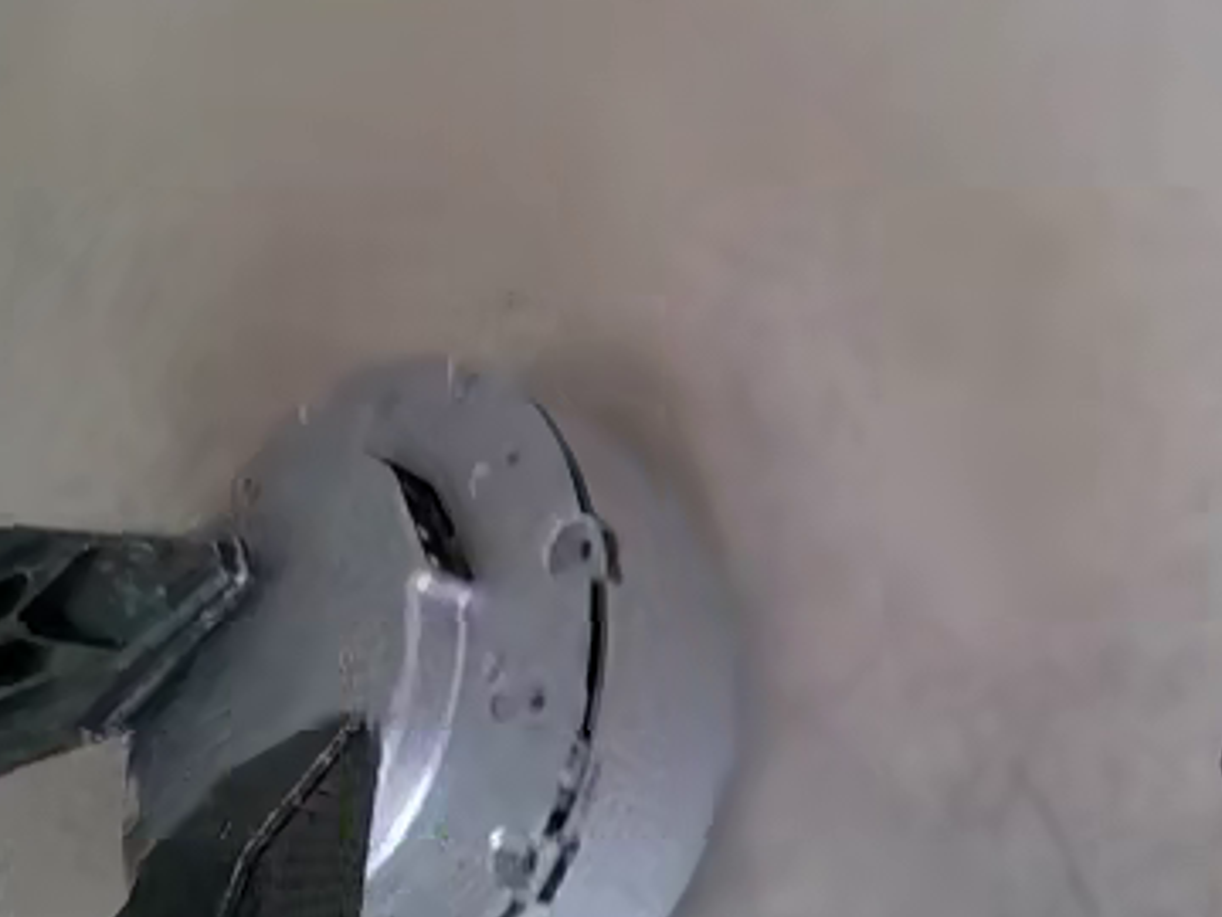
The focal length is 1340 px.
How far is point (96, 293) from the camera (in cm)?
33.3
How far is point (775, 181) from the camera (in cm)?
20.6
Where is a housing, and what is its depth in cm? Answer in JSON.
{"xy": [616, 823], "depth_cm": 16.0}
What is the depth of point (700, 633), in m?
0.173
